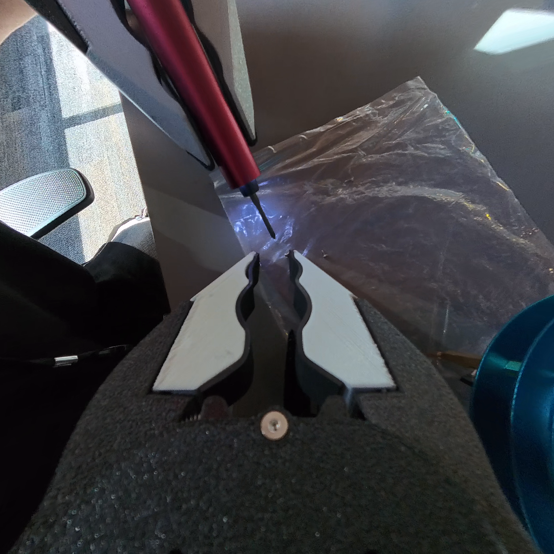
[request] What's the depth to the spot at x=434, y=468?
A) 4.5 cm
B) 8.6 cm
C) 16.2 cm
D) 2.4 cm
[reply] A
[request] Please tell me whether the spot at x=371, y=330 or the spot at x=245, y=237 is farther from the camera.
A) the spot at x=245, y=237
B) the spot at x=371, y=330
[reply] A
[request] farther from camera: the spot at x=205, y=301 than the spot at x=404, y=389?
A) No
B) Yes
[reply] B
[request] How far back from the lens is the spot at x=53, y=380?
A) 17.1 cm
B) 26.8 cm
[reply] A
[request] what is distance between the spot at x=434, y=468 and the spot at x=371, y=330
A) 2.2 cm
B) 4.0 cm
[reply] B
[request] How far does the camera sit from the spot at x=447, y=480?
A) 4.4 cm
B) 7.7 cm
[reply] A
